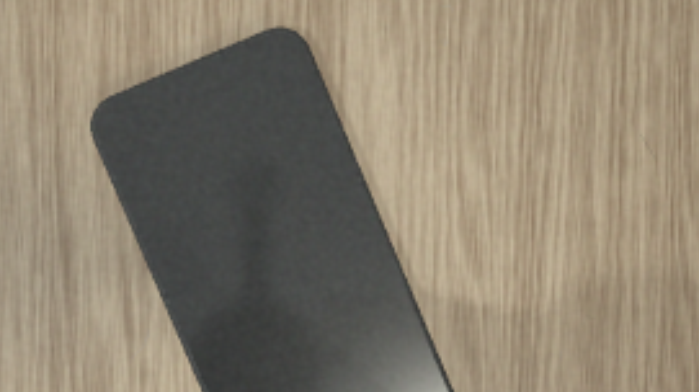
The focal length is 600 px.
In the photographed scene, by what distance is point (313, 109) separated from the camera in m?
0.19

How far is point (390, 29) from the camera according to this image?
0.20 meters

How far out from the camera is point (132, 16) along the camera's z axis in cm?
18.4

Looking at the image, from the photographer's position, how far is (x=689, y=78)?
214 millimetres

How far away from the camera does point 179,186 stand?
180 mm

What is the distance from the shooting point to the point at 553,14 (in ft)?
0.68

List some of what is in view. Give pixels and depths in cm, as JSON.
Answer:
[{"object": "phone", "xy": [282, 266], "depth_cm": 18.5}]

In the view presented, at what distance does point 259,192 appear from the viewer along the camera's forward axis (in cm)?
18.4

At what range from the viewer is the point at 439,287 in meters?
0.20
